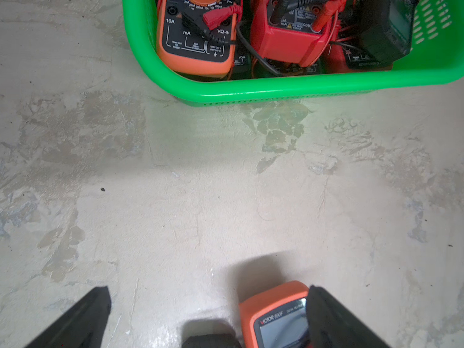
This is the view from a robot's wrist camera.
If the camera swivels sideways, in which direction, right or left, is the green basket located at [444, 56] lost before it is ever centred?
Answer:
left
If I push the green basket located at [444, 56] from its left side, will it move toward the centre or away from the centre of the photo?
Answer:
away from the centre
